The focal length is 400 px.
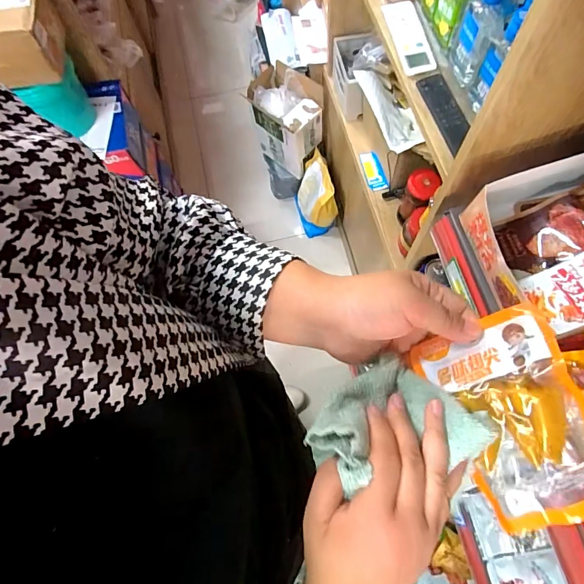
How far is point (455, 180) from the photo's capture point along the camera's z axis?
1.653 ft

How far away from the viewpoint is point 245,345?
0.35 metres

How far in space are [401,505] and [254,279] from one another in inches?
7.22

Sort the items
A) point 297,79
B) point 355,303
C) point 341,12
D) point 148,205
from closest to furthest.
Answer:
1. point 355,303
2. point 148,205
3. point 341,12
4. point 297,79

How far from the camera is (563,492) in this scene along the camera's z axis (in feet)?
0.94

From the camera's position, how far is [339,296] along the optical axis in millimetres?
287

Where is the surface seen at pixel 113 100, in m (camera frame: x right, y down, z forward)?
(-0.413, -0.448, 0.943)

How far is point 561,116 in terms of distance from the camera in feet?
1.39

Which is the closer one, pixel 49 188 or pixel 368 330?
pixel 49 188

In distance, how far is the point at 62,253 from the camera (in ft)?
0.67

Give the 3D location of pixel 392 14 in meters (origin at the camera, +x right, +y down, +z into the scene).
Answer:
(0.151, -0.417, 0.587)

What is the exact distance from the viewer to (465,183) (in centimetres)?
51.3

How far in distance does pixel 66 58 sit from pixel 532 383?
102.0 cm

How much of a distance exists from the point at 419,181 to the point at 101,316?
69.2cm

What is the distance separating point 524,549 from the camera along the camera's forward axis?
686mm

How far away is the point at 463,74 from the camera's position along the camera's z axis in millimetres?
535

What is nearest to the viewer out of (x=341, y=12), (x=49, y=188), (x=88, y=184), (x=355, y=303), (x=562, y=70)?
(x=49, y=188)

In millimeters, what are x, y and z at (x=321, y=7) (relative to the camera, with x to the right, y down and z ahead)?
(86, -814, 1124)

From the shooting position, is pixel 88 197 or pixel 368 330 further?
pixel 368 330

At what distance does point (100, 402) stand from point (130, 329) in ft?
0.13

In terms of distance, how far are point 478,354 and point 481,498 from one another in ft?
1.88

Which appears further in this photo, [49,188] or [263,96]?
[263,96]

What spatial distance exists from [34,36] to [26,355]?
77.3 centimetres
